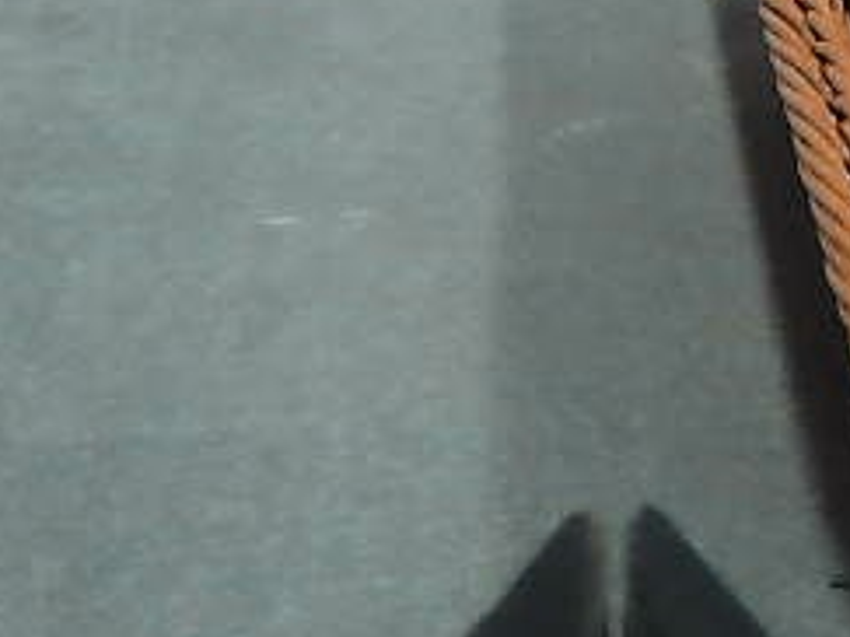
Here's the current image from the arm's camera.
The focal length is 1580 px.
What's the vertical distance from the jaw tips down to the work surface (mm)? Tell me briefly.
The drop is 117 millimetres.
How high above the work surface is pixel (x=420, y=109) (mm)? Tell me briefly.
Its height is 0 millimetres.
